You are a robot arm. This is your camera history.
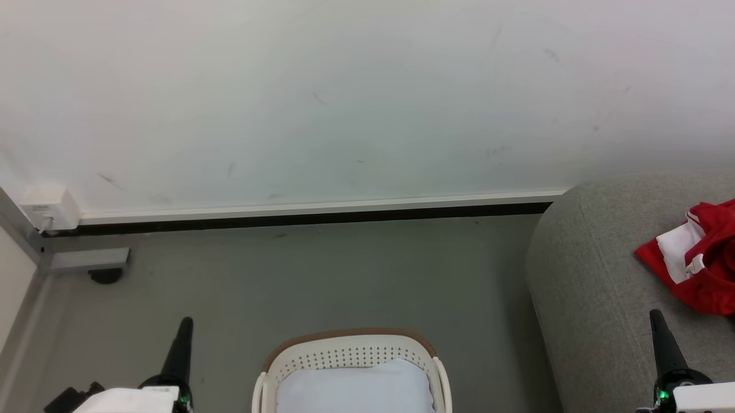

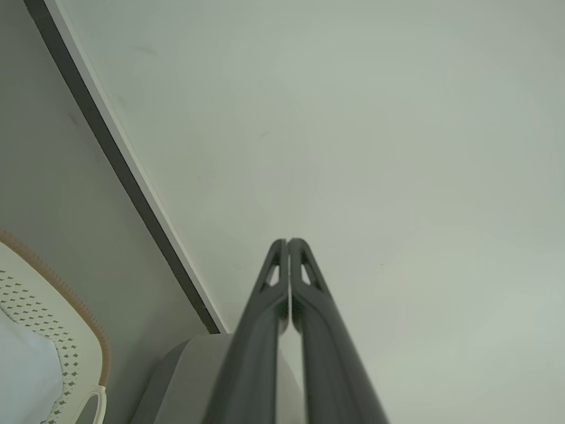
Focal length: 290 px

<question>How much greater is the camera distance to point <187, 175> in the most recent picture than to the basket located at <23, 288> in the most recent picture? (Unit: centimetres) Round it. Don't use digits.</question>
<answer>thirty-two centimetres</answer>
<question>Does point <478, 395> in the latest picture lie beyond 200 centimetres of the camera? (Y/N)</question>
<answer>N</answer>
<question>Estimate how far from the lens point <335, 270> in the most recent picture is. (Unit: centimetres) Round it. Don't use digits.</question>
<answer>seventy-nine centimetres</answer>
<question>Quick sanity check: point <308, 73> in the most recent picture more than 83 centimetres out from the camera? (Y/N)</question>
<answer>N</answer>
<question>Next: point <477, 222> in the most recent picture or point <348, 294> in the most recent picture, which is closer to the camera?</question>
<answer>point <477, 222> in the most recent picture</answer>
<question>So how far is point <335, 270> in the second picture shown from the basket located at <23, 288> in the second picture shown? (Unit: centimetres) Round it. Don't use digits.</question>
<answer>sixty-five centimetres</answer>
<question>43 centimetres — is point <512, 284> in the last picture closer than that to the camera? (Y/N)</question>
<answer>N</answer>
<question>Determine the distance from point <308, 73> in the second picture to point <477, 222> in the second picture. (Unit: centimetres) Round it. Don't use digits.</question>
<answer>fifty-two centimetres</answer>
